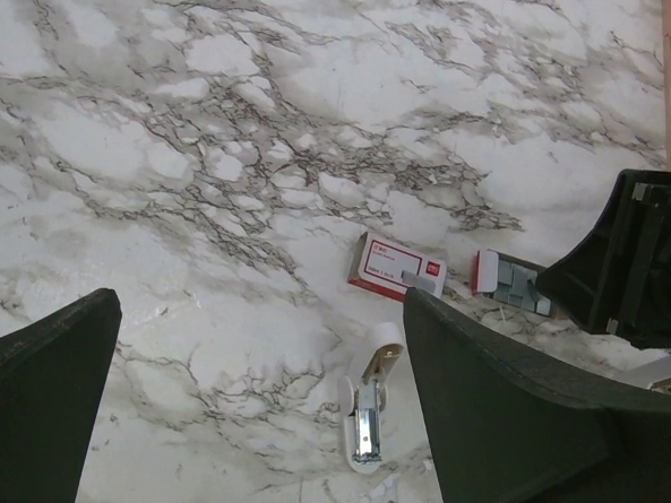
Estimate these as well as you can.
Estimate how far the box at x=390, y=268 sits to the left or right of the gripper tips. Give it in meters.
0.088 meters right.
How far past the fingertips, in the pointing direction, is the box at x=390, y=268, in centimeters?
13.5 centimeters from the fingertips.
